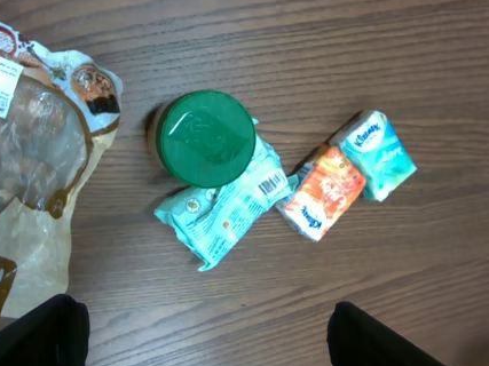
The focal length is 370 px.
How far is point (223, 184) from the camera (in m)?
0.253
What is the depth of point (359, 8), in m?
0.346
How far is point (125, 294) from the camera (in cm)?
33.6
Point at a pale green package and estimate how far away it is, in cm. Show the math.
Location: (211, 214)
Edge pixels: (180, 240), (280, 162)
Size in the image = √((280 - 180)² + (240 - 162)²) = 127 px
Actual size ≈ 11.2 cm
Distance = focal length · actual size / size in the image = 370 · 11.2 / 127 = 32.6 cm
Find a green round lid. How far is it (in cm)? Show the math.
Location: (206, 133)
Edge pixels: (156, 138), (254, 138)
Size in the image = 254 - 156 = 98 px
Actual size ≈ 6.6 cm
Distance = focal length · actual size / size in the image = 370 · 6.6 / 98 = 24.9 cm
